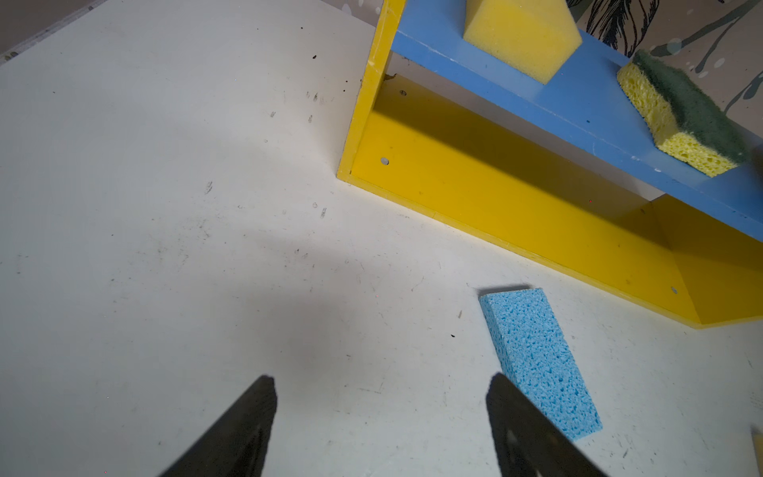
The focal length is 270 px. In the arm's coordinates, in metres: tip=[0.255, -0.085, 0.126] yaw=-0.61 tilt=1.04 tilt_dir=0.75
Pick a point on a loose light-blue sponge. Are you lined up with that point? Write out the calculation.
Loose light-blue sponge: at (537, 359)
Going straight down, the gripper lands at: (324, 394)
Offset right in the image ≈ 0.189 m
Offset up in the image ≈ 0.027 m
Image right, in the arm's axes = (cos(yaw), sin(yaw)) = (cos(-0.61), sin(-0.61)) = (0.820, -0.573)
Image up, in the arm's axes = (-sin(yaw), cos(yaw)) = (0.573, 0.820)
Move = offset right · image right + offset up · image up = 0.189 · (0.820, -0.573) + 0.027 · (0.573, 0.820) = (0.170, -0.086) m
New position = tip + move = (0.255, -0.085) + (0.170, -0.086) = (0.425, -0.171) m
Distance to move = √(0.170² + (-0.086)²) = 0.191 m
Lined up (within 0.02 m)? 0.191 ≥ 0.02, so no
